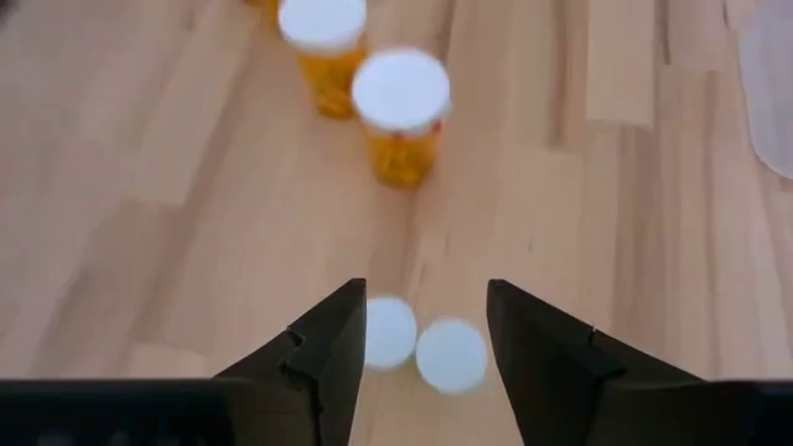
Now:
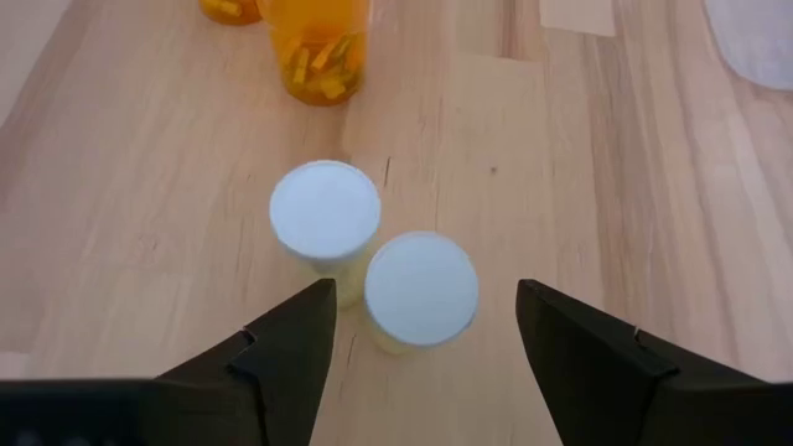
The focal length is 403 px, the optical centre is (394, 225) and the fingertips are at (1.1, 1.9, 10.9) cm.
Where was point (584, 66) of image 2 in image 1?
[620, 155]
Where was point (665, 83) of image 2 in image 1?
[694, 172]
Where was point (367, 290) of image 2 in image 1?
[417, 351]
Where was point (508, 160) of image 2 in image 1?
[543, 239]
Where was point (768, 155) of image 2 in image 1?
[784, 241]
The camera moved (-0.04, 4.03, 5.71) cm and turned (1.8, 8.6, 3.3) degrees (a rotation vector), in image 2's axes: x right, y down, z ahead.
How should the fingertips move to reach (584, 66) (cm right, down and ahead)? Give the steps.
Same point in image 1: (620, 155)
Lens distortion: small
Without the rotation = (620, 155) rotated by (-1.8, -8.6, -3.3) degrees = (542, 162)
Parallax in y = 162 − 66 = 96 px
Pixels from centre = 162 − 225 = -63 px
Depth = (focal length × move down − pixels from centre × move ahead) / parallax = (403 × 4.03 − (-63) × 5.71) / 96 = (1624.09 − (-359.73)) / 96 = 1983.82 / 96 = 20.7 cm
Right of the camera = (x − centre x) × depth / focal length = (584 − 394) × 20.7 / 403 = 9.8 cm
Down from the camera = (y − centre y) × depth / focal length = (66 − 225) × 20.7 / 403 = -8.2 cm
From the fingertips = (right, down, depth) − fingertips = (9.8, -8.2, 20.7) − (1.1, 1.9, 10.9) = (8.7, -10.1, 9.8) cm
Between the fingers? no
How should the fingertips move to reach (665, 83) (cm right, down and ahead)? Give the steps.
Same point in image 1: (694, 172)
Lens distortion: small
Without the rotation = (694, 172) rotated by (-1.8, -8.6, -3.3) degrees = (605, 175)
Parallax in y = 175 − 83 = 92 px
Pixels from centre = 175 − 225 = -50 px
Depth = (focal length × move down − pixels from centre × move ahead) / parallax = (403 × 4.03 − (-50) × 5.71) / 92 = (1624.09 − (-285.5)) / 92 = 1909.59 / 92 = 20.8 cm
Right of the camera ≈ 14.2 cm
Down from the camera ≈ -7.4 cm
From the fingertips = (right, down, depth) − fingertips = (14.2, -7.4, 20.8) − (1.1, 1.9, 10.9) = (13.1, -9.3, 9.9) cm
Between the fingers? no
